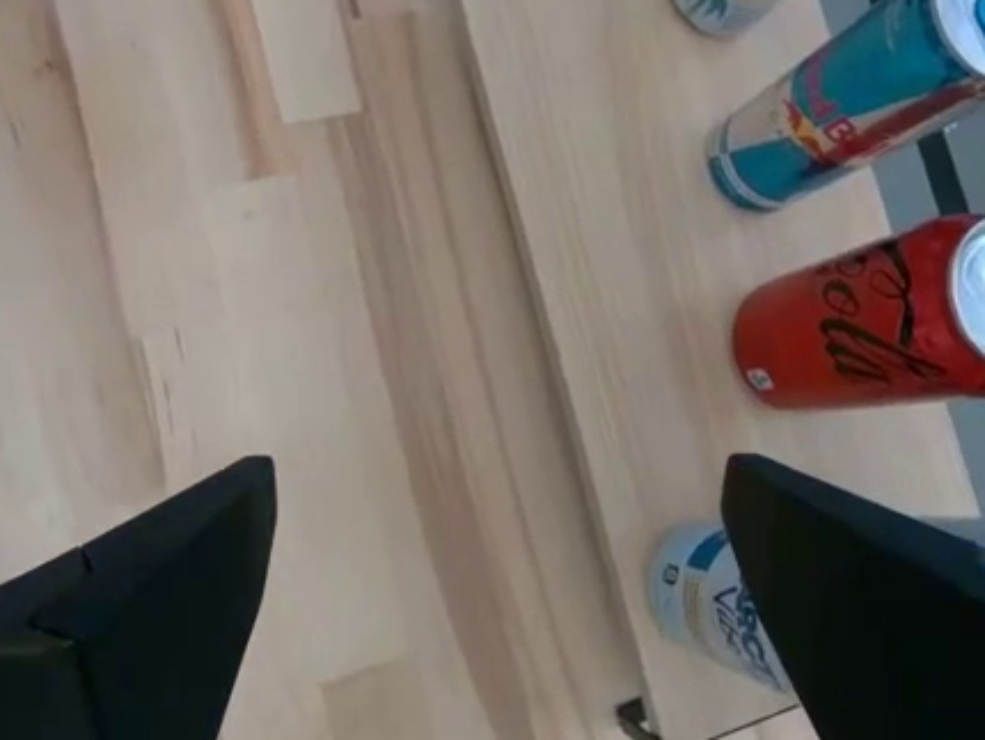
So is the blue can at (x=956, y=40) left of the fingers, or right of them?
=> For the blue can at (x=956, y=40), it's right.
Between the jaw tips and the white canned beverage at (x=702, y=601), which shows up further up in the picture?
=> The jaw tips are further up in the picture.
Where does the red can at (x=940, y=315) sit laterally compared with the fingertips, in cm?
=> For the red can at (x=940, y=315): 15 cm to the right.
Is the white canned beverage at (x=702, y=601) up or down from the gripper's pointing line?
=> For pointing at the white canned beverage at (x=702, y=601), the required vertical shift in the gripper's own frame is down.
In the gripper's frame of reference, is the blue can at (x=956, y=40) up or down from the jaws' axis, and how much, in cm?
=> In the gripper's frame, the vertical correction needed to align with the blue can at (x=956, y=40) is 7 cm up.
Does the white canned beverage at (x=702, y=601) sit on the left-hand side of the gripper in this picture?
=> Nope.
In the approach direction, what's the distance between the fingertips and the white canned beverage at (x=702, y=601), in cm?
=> It's 14 cm.
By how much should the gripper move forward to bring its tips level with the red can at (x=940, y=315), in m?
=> Looks like 0.13 m.
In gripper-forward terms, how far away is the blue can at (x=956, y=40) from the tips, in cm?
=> 17 cm forward.
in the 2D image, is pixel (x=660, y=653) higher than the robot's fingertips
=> Nope.
